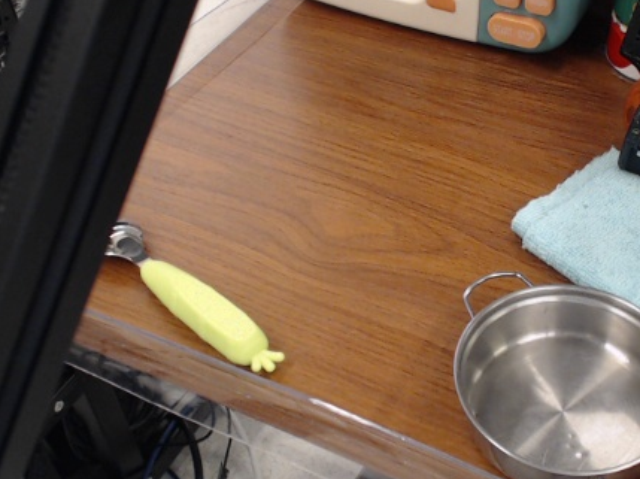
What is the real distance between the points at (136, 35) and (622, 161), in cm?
36.9
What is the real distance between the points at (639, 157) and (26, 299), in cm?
38.1
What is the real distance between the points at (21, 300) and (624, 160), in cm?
38.2
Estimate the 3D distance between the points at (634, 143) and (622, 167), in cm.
3.1
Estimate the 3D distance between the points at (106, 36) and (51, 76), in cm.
1.1
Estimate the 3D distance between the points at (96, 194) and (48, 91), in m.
0.02
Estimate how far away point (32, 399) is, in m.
0.17
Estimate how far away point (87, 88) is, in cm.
15.1
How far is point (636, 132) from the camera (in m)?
0.47
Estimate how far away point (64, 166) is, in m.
0.15
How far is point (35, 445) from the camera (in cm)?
17.8
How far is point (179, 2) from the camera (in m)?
0.16
